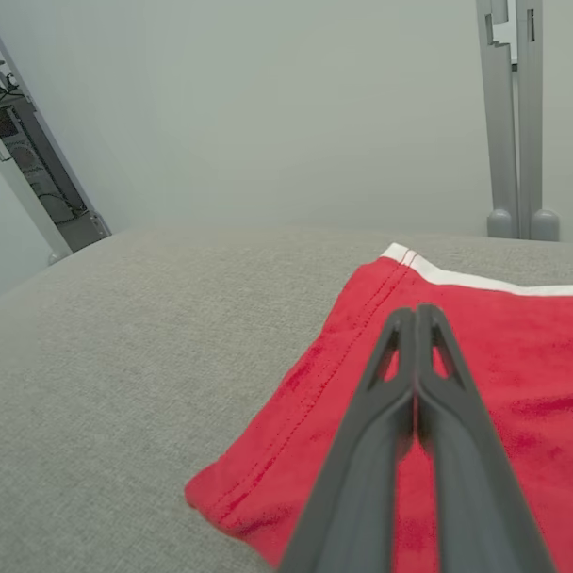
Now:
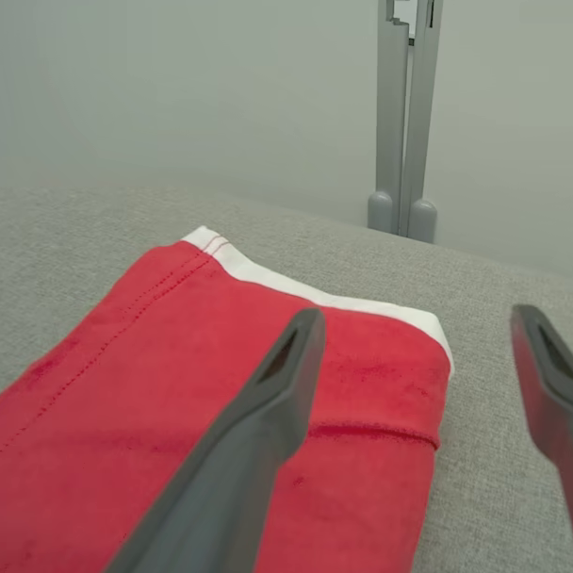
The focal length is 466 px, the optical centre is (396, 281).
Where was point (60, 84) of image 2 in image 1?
[201, 165]
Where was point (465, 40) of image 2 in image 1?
[569, 46]
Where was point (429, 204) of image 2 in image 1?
[549, 212]
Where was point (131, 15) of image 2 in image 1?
[256, 93]
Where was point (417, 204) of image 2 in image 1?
[538, 214]
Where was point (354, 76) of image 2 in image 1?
[462, 104]
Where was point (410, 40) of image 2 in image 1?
[512, 64]
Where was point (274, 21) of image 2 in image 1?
[381, 70]
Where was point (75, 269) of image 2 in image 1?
[269, 305]
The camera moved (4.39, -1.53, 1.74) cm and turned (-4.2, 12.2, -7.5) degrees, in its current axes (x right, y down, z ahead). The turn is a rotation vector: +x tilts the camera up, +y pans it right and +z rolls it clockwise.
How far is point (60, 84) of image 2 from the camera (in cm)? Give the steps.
In image 1: (201, 165)
Lens distortion: too large to triangulate
Depth by eye ≈ 76.1 cm
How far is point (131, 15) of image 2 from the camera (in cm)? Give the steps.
In image 1: (256, 93)
Lens distortion: too large to triangulate
Depth by eye ≈ 65.4 cm
